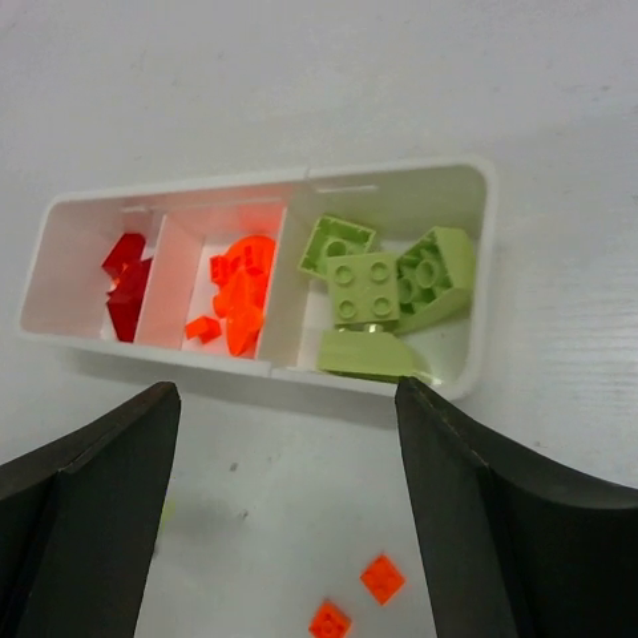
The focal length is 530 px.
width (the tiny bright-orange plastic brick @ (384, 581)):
1.6cm
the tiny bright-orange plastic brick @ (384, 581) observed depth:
24.2cm
